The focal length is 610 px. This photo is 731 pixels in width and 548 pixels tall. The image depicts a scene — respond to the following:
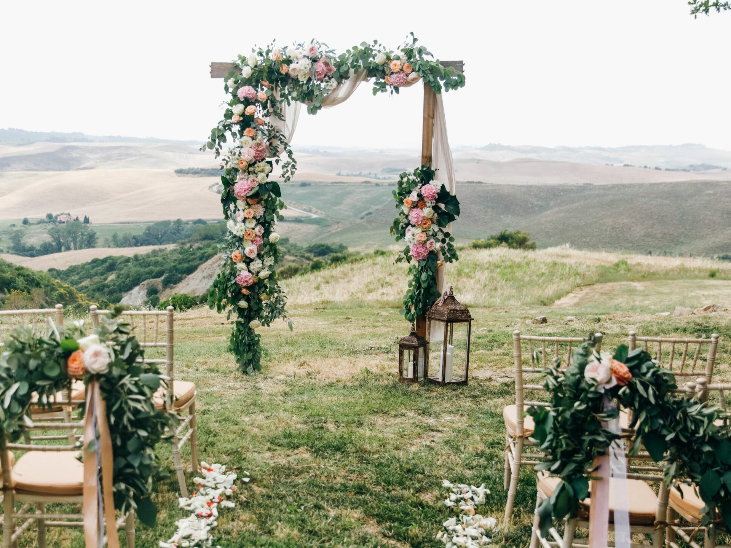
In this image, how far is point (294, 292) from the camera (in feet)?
55.5

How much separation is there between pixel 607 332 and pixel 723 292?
6614mm

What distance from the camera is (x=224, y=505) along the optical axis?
138 inches

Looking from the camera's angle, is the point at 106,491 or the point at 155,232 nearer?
the point at 106,491

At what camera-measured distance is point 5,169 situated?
70091 mm

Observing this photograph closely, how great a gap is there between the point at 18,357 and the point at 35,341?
0.29 feet

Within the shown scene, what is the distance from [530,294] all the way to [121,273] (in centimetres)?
2313

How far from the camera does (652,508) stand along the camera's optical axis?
266 cm

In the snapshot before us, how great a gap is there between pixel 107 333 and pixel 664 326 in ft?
28.9

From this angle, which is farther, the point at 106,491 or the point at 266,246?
the point at 266,246

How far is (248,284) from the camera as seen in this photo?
6343 mm

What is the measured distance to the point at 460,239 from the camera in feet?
127

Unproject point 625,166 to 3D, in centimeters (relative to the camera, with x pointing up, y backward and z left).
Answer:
(1037, -6154, -2483)

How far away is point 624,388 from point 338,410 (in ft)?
11.3

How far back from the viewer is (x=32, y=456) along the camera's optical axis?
282 cm

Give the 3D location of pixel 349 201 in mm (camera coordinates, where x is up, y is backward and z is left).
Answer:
(6171, -51841, 1418)

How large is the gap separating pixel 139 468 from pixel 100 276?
32201 mm

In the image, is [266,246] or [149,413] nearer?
[149,413]

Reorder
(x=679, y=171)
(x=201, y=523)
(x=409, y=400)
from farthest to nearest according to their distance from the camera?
(x=679, y=171)
(x=409, y=400)
(x=201, y=523)

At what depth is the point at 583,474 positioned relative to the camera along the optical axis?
244 cm

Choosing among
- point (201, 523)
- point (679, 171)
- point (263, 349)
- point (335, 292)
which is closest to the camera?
point (201, 523)

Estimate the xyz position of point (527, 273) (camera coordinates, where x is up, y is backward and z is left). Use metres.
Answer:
(0.03, -16.51, -4.21)

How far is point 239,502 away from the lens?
363cm
